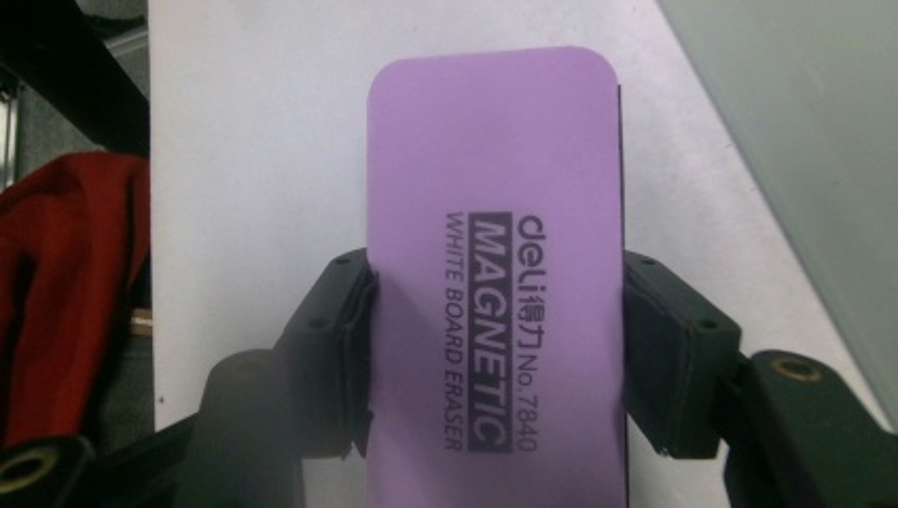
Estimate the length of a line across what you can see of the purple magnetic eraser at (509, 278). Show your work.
Physical span: about 4.6 cm
Edge pixels: (380, 278), (621, 278)
Apparent span = 621 - 380 = 241 px
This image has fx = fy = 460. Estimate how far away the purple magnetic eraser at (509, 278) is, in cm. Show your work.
Depth = focal length * physical span / apparent span = 460 * 4.6 / 241 = 8.8 cm
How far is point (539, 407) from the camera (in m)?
0.086
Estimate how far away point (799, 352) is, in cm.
11.8
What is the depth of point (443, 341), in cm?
8.9
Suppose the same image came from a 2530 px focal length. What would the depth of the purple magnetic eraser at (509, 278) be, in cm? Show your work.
Depth = focal length * physical span / apparent span = 2530 * 4.6 / 241 = 48.3 cm
